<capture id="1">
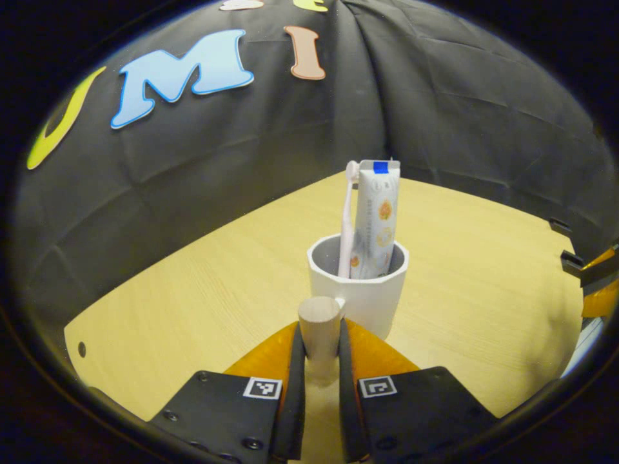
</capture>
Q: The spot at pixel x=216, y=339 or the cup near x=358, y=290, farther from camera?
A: The spot at pixel x=216, y=339
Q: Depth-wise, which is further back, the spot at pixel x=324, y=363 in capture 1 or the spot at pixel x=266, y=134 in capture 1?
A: The spot at pixel x=266, y=134 in capture 1
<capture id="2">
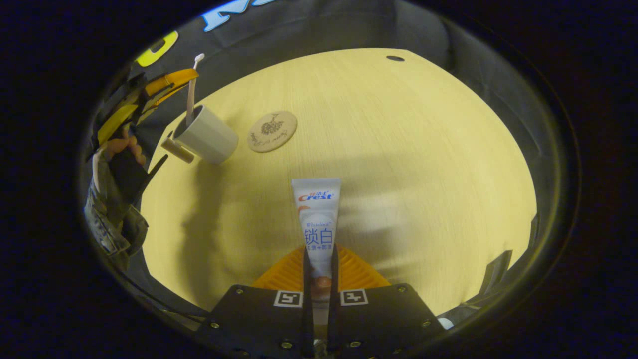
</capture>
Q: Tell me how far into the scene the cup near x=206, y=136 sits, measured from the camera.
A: 7.3 inches
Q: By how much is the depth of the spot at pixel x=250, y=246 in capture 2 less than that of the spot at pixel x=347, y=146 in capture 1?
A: 21.1 inches
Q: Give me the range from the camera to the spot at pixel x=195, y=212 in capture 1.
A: 18.1 inches
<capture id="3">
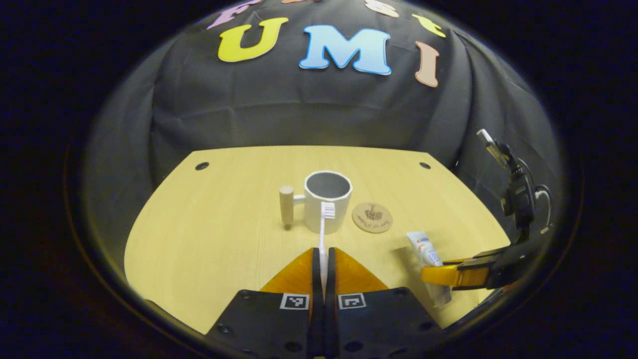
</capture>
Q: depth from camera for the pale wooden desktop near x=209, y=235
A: 10.1 inches
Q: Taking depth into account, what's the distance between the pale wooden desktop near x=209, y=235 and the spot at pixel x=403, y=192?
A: 20.4 inches
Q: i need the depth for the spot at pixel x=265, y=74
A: 19.8 inches
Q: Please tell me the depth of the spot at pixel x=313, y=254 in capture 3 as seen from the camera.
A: 4.5 inches
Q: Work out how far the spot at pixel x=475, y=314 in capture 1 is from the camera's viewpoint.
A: 6.8 inches
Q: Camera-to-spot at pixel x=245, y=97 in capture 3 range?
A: 21.5 inches
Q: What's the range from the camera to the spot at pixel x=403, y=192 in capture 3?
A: 16.6 inches
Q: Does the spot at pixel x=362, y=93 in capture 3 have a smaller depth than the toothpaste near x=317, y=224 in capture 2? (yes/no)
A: No
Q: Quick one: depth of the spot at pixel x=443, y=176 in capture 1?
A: 28.4 inches
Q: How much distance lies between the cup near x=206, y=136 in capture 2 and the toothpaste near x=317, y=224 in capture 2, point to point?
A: 8.2 inches
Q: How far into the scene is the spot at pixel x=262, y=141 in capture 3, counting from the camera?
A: 26.1 inches
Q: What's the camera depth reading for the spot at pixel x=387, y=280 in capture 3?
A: 8.3 inches
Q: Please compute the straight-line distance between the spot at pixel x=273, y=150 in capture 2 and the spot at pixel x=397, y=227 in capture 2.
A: 7.7 inches
